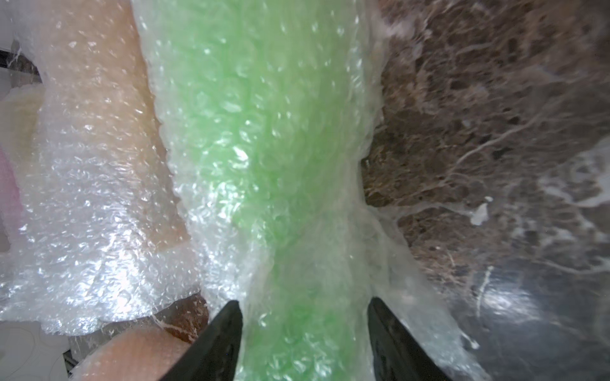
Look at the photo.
Q: I need to center on the bubble wrap sheet at column 98, row 262. Shift left or right?
A: left
Q: Suppose you drive the end effector forward by 0.02 m. Would you still come up short of the bubble wrap sheet at column 98, row 262? Yes or no?
A: yes
